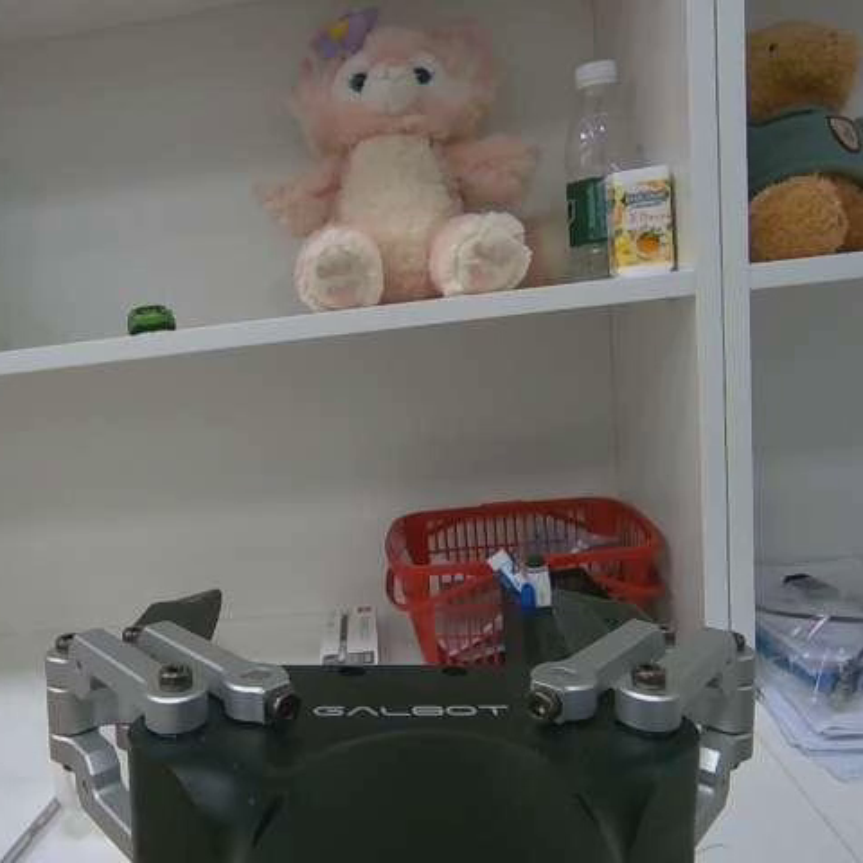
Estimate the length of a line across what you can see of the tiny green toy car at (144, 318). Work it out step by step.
Real size ≈ 3.9 cm
Endpoints: (127, 321), (173, 314)
Size in the image = √((173 - 127)² + (321 - 314)²) = 47 px
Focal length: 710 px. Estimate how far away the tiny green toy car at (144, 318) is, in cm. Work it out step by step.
Distance from the camera = focal length × real size / size in the image = 710 × 3.9 / 47 = 58.9 cm
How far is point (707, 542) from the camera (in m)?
0.55
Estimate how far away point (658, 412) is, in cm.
62.3
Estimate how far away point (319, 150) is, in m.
0.66
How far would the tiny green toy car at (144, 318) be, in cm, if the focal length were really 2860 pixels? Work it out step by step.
Distance from the camera = focal length × real size / size in the image = 2860 × 3.9 / 47 = 237.3 cm
